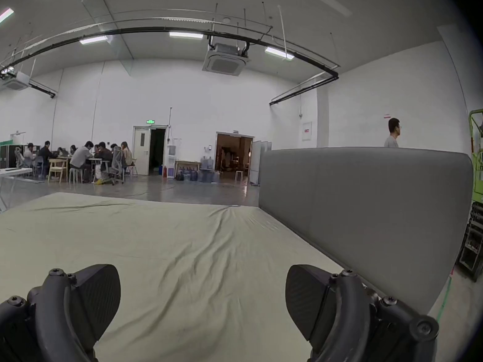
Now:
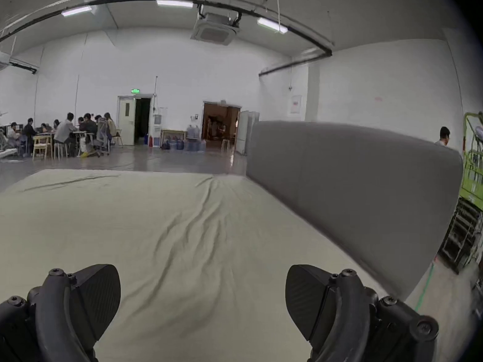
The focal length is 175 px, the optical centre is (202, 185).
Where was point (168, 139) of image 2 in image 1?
[182, 170]
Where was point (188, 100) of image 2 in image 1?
[202, 131]
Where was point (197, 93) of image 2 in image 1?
[210, 124]
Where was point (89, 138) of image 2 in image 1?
[104, 166]
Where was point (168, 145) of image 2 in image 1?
[182, 176]
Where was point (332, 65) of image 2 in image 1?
[340, 88]
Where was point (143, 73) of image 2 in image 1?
[158, 104]
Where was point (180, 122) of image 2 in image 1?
[194, 153]
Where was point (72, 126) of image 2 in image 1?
[88, 153]
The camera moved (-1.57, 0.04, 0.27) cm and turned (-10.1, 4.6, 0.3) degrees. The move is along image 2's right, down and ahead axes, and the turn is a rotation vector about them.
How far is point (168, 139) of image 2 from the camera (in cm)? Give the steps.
Same point in image 1: (182, 170)
Lens distortion: small
With the camera's turn undone = (182, 170) rotated by (10.1, -4.6, -0.3) degrees = (167, 138)
Shift in x = 167 − 168 = -1 px, too small to triangulate
Depth by eye ≈ 654.5 cm
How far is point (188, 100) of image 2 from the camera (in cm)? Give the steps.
Same point in image 1: (202, 131)
Lens distortion: too large to triangulate
Depth by eye ≈ 661.6 cm
